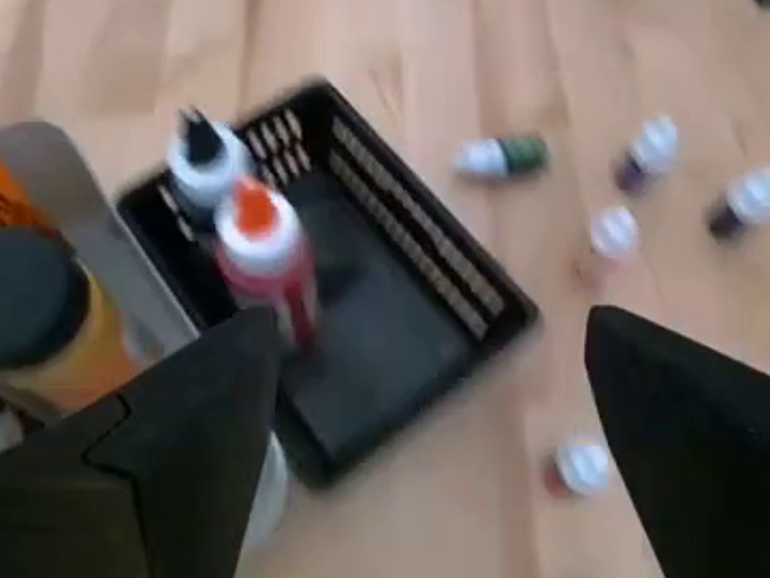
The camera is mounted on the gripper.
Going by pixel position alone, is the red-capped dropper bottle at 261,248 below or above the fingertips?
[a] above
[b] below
[a] above
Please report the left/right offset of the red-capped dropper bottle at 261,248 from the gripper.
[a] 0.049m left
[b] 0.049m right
[a] 0.049m left
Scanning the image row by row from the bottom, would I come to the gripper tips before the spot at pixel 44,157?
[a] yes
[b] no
[a] yes
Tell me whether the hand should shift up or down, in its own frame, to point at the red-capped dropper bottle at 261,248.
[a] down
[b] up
[a] down
